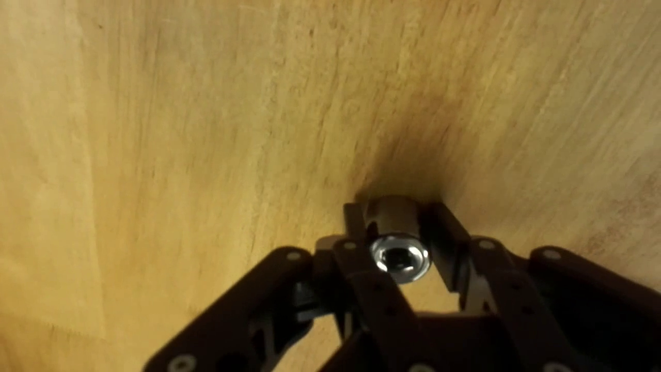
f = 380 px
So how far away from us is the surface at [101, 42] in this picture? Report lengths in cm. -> 15.3 cm
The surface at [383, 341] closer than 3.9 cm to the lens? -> no
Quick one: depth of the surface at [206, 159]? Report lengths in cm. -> 17.4 cm
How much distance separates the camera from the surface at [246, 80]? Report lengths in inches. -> 6.0 in
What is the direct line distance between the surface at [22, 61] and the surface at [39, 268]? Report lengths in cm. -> 13.4 cm
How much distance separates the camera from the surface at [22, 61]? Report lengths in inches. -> 6.4 in
